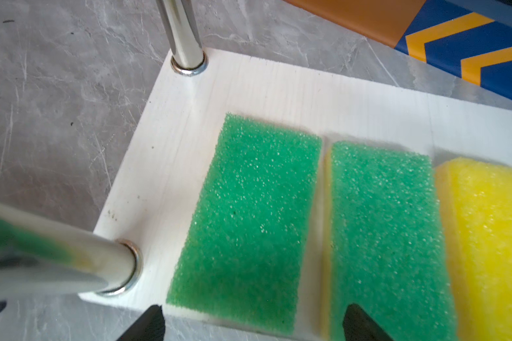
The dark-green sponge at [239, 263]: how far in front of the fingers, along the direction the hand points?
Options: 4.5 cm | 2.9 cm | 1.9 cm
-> 2.9 cm
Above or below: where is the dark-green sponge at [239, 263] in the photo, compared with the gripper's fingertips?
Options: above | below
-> above
